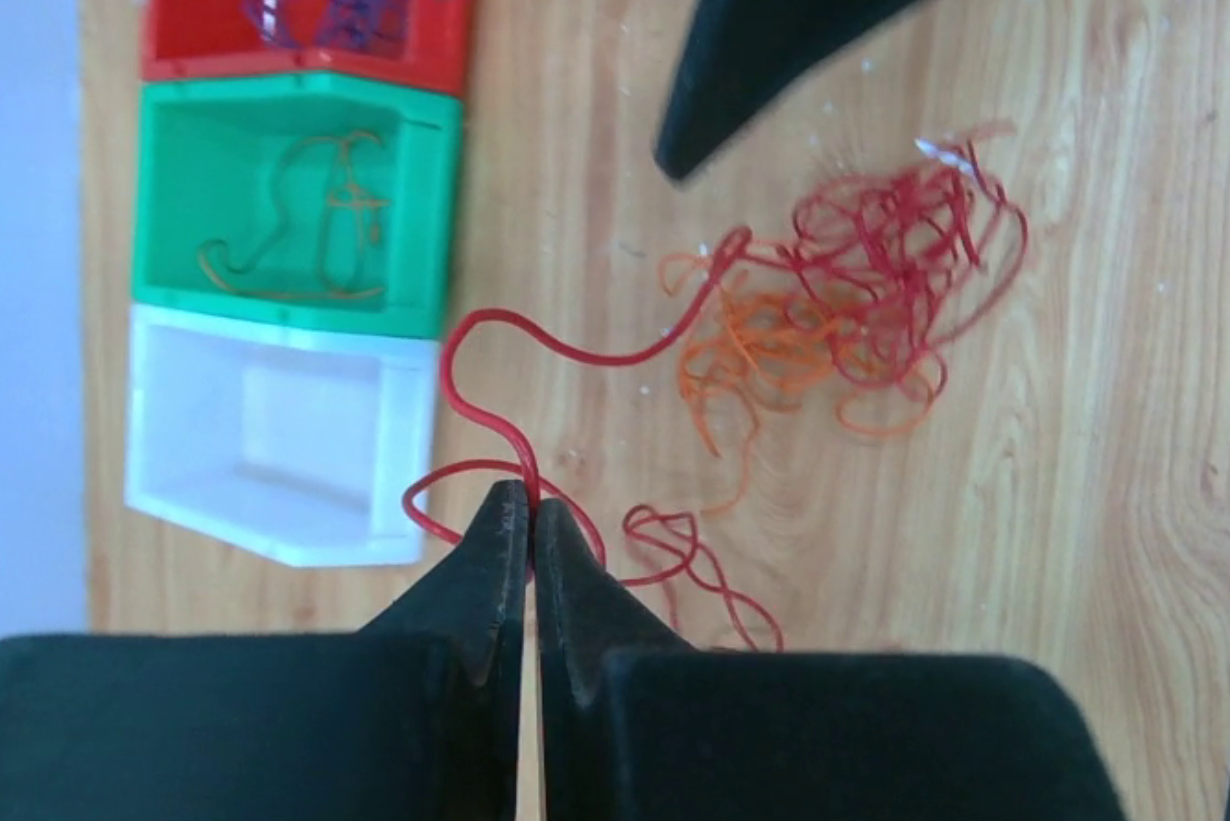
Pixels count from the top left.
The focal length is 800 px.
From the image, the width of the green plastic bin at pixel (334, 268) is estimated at 12.0 cm.
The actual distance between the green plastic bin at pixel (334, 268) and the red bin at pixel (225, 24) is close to 15.4 cm.
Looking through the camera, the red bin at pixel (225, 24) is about 46.2 cm away.
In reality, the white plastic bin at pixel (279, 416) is 11.9 cm wide.
